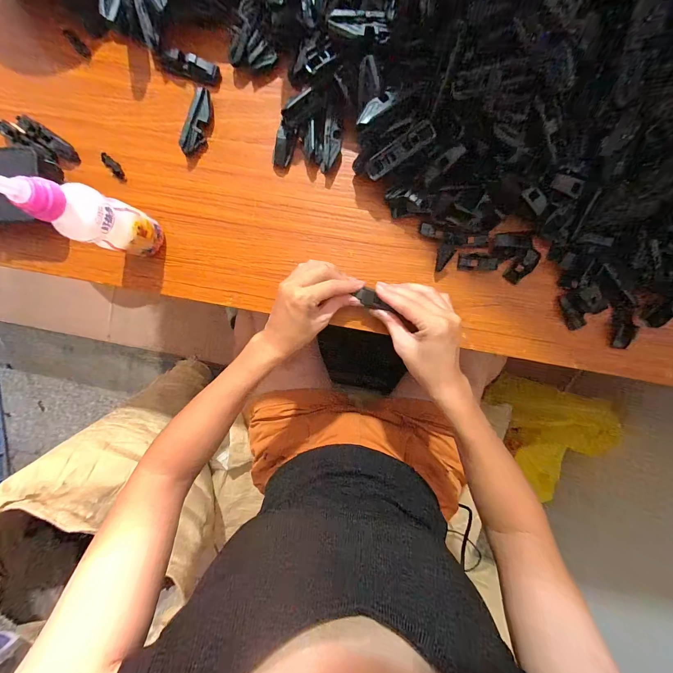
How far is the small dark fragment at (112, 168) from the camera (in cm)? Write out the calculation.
Opposite edges: (101, 152), (126, 181)
Actual size ≈ 4.6 cm
Size in pixels = √((126 − 101)² + (181 − 152)²) = 38 px
Focal length ≈ 310 px
Distance = focal length × actual size / size in pixels = 310 × 4.6 / 38 = 37.5 cm
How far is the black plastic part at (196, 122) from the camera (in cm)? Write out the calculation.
Opposite edges: (208, 90), (187, 157)
Actual size ≈ 8.1 cm
Size in pixels = √((208 − 187)² + (157 − 90)²) = 70 px
Distance = focal length × actual size / size in pixels = 310 × 8.1 / 70 = 35.9 cm
